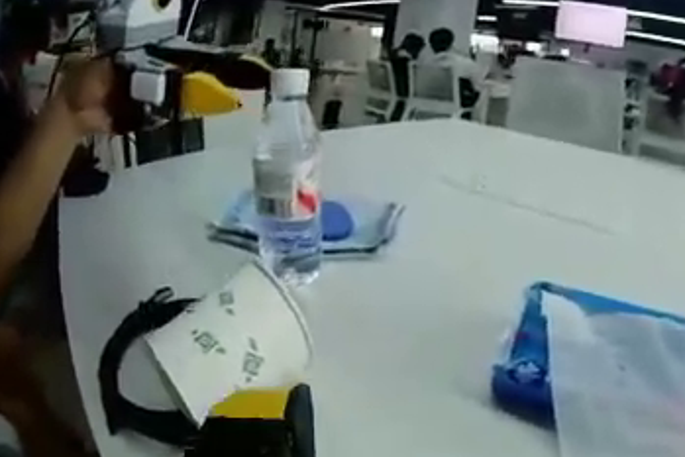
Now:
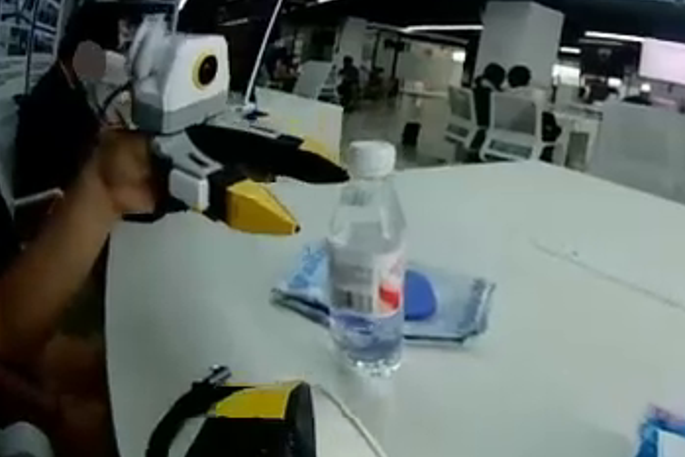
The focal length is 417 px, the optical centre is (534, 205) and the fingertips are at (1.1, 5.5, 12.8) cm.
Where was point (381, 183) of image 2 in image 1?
[298, 102]
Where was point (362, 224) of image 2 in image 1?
[282, 142]
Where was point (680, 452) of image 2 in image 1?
[564, 309]
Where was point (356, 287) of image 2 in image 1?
[277, 194]
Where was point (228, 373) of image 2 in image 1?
[171, 292]
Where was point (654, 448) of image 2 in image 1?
[539, 307]
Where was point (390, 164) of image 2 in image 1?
[306, 85]
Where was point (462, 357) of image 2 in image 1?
[375, 265]
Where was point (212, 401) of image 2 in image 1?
[156, 320]
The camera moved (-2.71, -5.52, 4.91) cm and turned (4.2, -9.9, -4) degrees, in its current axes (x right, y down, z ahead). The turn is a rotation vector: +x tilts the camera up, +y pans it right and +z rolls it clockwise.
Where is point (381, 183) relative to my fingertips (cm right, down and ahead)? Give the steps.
In image 1: (298, 102)
Lens distortion: too large to triangulate
Depth: about 25.9 cm
Right of the camera: about -10.0 cm
Down from the camera: about -1.4 cm
From the fingertips = (right, down, depth) - fingertips = (-10.0, -1.4, 25.9) - (1.1, 5.5, 12.8) = (-11.1, -6.9, 13.1) cm
If I closed now, would that point be between the fingertips? no
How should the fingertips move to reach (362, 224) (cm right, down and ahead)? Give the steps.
In image 1: (282, 142)
Lens distortion: too large to triangulate
Depth: about 25.4 cm
Right of the camera: about -11.2 cm
Down from the camera: about 1.2 cm
From the fingertips = (right, down, depth) - fingertips = (-11.2, 1.2, 25.4) - (1.1, 5.5, 12.8) = (-12.3, -4.3, 12.6) cm
If I closed now, would that point be between the fingertips? no
